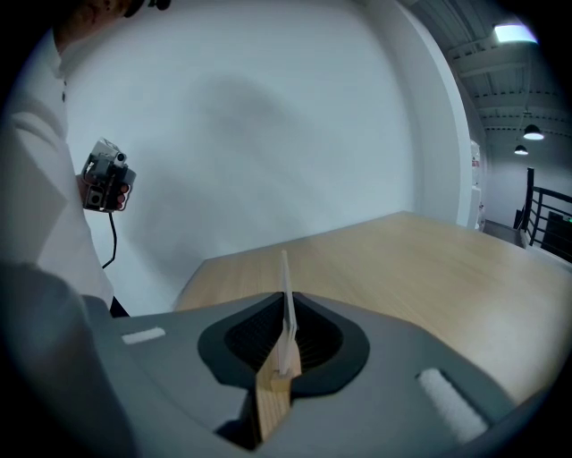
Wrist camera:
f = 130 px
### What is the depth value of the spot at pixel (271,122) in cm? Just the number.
38.0

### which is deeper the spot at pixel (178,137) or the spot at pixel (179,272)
spot at pixel (179,272)

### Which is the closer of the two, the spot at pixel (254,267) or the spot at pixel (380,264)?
spot at pixel (380,264)

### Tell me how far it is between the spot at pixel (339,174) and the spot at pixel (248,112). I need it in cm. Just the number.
39.3

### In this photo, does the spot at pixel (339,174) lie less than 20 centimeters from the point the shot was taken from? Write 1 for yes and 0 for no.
0

